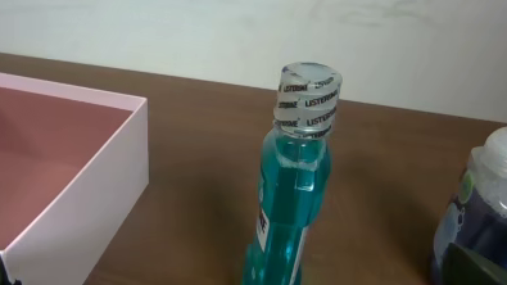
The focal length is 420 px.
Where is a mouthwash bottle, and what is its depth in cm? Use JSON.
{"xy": [295, 159], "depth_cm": 21.3}
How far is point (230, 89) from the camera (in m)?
0.624
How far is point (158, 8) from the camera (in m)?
0.609
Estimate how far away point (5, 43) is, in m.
0.690
